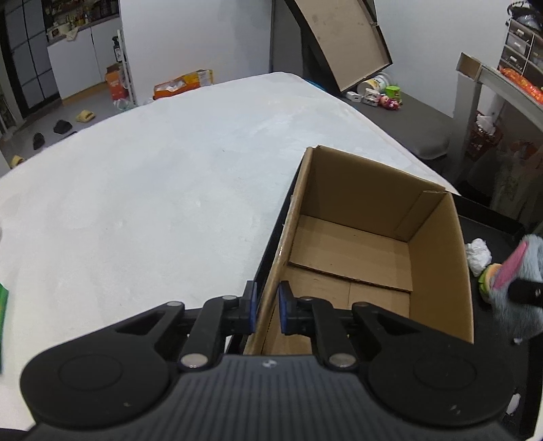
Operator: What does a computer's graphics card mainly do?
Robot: It processes and produces the images shown on the screen.
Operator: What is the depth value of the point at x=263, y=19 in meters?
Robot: 1.11 meters
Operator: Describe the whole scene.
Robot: An open, empty brown box sits on a dark surface next to a broad white tabletop, with a black gripper in the foreground. A few small colorful items lie around the box, and a pink and pale grey fuzzy item is at the right edge. In the background are a white panel, pale cabinets and some shoes on the floor.
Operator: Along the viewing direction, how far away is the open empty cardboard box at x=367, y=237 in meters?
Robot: 0.25 meters
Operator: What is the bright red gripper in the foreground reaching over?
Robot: The gripper is black, not red; it's over a cardboard box.
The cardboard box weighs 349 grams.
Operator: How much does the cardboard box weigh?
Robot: 349 grams
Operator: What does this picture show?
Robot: A black gripper is held over an open, empty cardboard box beside a large white tabletop.
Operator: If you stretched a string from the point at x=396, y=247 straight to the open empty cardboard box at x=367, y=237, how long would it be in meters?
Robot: 0.04 meters
